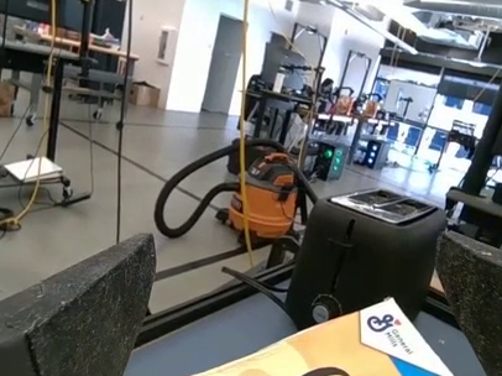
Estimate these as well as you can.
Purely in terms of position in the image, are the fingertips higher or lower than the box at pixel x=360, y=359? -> The fingertips are higher in the image.
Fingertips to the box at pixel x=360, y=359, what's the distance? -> I'd put it at 171 millimeters.
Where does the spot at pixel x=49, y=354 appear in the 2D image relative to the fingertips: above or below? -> In the 2D image, the spot at pixel x=49, y=354 is below the fingertips.
